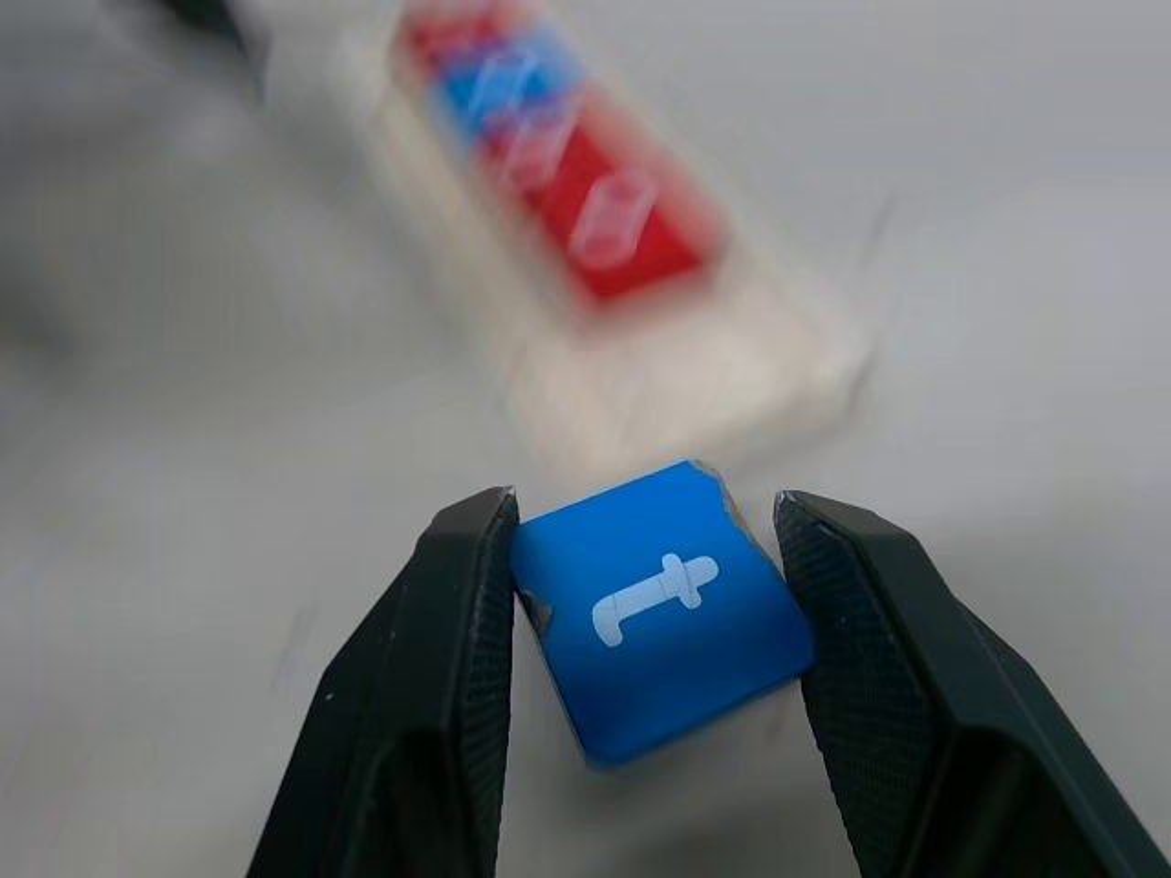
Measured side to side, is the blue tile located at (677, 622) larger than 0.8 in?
Yes
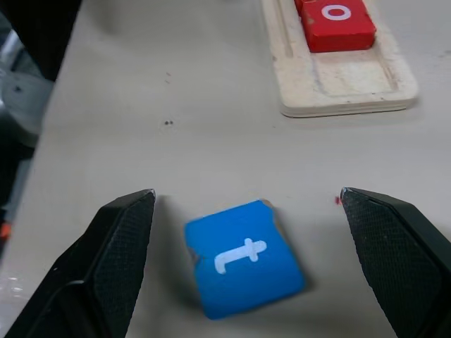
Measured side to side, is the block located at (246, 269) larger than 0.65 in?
Yes
